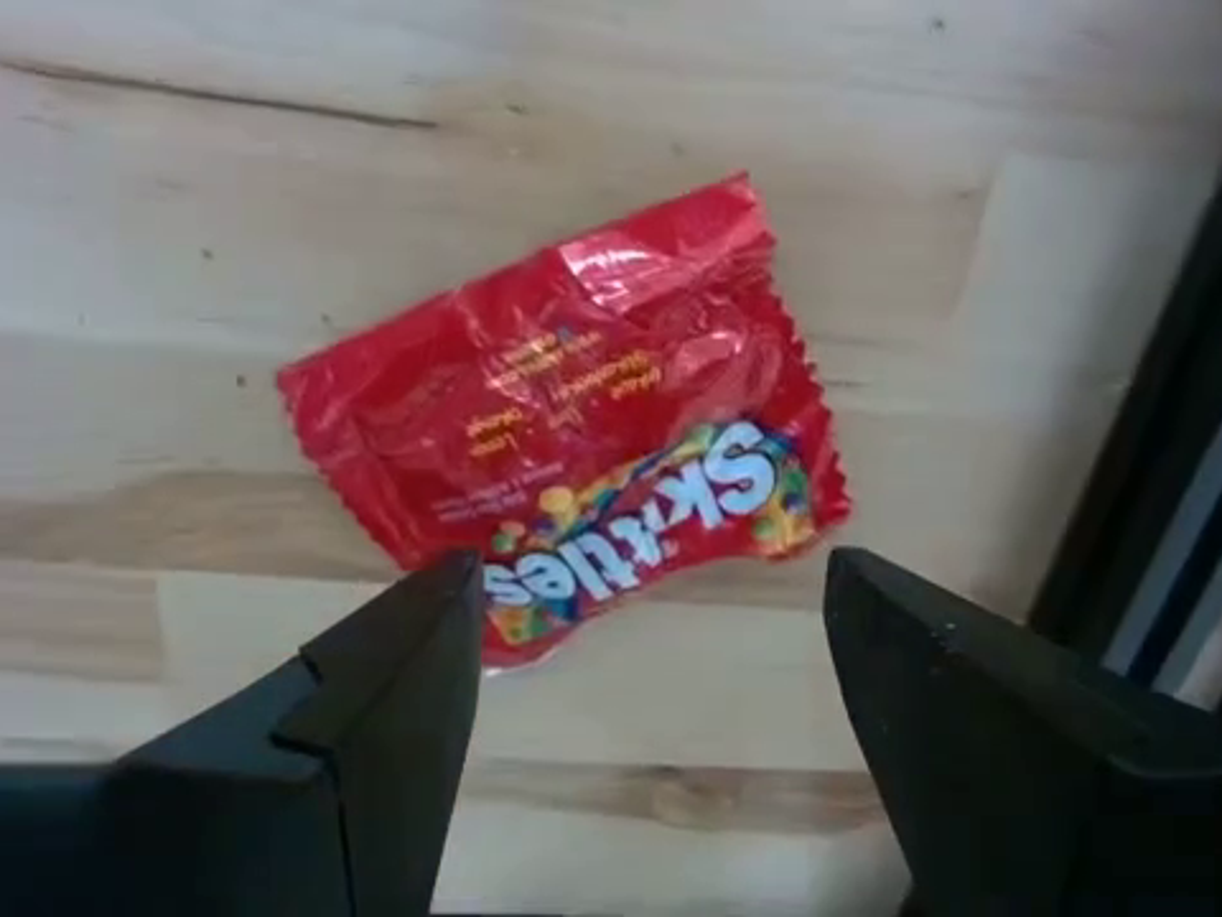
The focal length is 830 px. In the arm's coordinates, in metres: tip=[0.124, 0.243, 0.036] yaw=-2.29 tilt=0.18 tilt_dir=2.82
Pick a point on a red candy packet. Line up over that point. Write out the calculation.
Red candy packet: at (571, 421)
Going straight down, the gripper lands at: (651, 485)
Offset right in the picture ≈ -0.012 m
Offset up in the picture ≈ 0.009 m
Picture right, in the arm's axes = (cos(yaw), sin(yaw)) = (cos(-2.29), sin(-2.29)) = (-0.659, -0.752)
Picture up, in the arm's axes = (-sin(yaw), cos(yaw)) = (0.752, -0.659)
Move = offset right × picture right + offset up × picture up = -0.012 × (-0.659, -0.752) + 0.009 × (0.752, -0.659) = (0.015, 0.003) m
New position = tip + move = (0.124, 0.243) + (0.015, 0.003) = (0.139, 0.246) m
Length of the move = √(0.015² + 0.003²) = 0.015 m
Already lined up (within 0.02 m)? 0.015 < 0.02, so yes
